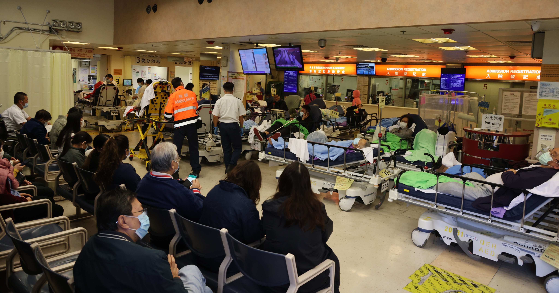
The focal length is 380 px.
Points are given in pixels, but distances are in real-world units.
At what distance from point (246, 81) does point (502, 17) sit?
6.06 meters

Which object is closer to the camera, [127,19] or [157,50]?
[127,19]

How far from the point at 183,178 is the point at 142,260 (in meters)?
5.10

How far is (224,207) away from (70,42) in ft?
35.1

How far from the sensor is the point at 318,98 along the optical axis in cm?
1340

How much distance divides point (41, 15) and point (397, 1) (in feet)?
29.0

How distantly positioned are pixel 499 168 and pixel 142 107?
243 inches

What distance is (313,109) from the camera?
26.6 ft

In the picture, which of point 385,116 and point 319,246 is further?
point 385,116

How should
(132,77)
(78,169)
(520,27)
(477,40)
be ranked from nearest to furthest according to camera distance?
(78,169) → (520,27) → (477,40) → (132,77)

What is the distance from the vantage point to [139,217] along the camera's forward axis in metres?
1.89

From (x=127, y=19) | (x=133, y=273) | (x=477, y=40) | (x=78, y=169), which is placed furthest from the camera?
(x=127, y=19)

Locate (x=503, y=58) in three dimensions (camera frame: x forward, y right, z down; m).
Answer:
(10.95, 6.50, -2.55)

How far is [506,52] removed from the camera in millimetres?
9070

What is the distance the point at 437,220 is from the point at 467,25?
285cm

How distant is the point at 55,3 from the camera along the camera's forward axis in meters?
9.67

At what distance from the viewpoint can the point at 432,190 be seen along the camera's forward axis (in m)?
4.13

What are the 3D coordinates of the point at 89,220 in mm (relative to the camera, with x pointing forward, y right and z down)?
(4391, -2219, 869)

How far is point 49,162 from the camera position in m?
4.70

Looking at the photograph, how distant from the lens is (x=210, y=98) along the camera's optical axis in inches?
356

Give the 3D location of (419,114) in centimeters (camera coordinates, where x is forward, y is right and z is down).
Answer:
(851, 317, -73)

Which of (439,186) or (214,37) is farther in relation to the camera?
(214,37)

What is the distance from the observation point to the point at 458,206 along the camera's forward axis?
3.94 meters
